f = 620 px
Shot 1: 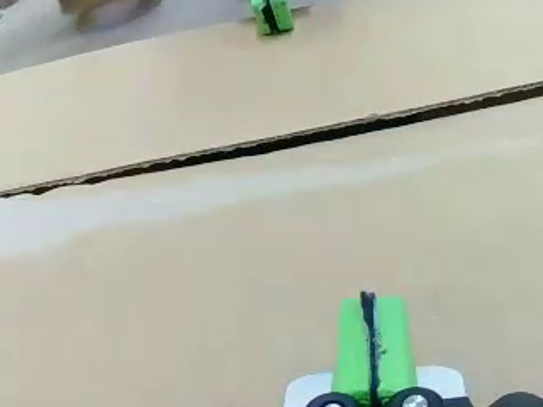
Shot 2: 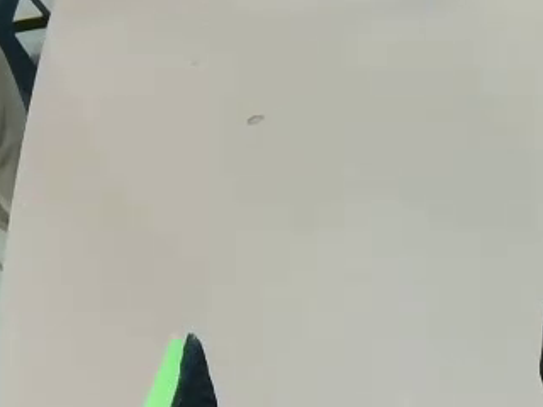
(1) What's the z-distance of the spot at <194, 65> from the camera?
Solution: Around 60 centimetres
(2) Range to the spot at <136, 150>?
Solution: Around 57 centimetres
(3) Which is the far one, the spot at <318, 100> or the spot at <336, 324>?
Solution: The spot at <318, 100>
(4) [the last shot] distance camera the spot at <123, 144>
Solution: Around 58 centimetres
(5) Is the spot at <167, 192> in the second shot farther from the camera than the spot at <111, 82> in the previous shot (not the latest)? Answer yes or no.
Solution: Yes
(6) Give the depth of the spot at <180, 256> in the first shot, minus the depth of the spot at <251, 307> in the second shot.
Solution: -30 centimetres
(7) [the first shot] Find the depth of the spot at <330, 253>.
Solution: Around 18 centimetres
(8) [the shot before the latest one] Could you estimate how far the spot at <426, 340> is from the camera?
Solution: Around 15 centimetres
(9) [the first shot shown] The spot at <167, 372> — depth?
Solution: Around 16 centimetres
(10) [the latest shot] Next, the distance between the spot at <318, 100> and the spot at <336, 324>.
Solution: Around 21 centimetres
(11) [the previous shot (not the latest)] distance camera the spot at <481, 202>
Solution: Around 18 centimetres
